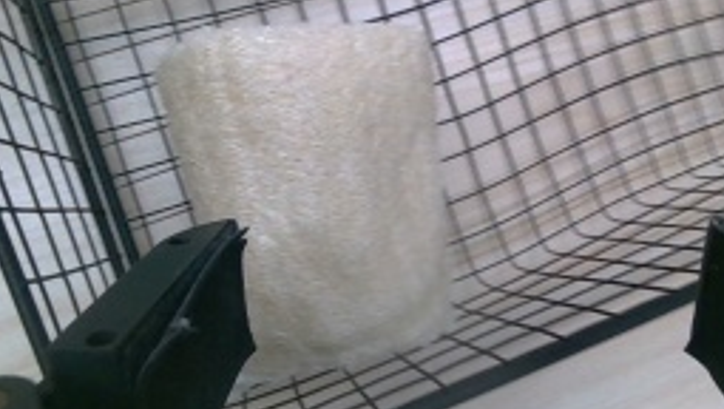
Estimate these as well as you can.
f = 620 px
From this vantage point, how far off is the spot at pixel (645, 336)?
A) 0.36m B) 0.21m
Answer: B
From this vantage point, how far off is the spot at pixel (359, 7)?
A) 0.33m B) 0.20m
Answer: B
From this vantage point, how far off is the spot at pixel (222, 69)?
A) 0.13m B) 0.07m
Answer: A
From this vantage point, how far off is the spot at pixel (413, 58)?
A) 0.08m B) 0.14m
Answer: B
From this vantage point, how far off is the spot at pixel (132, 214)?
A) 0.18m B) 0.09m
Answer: A
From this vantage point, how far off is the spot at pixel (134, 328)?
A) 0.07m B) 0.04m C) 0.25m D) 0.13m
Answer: A
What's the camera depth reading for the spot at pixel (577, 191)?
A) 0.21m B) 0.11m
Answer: A
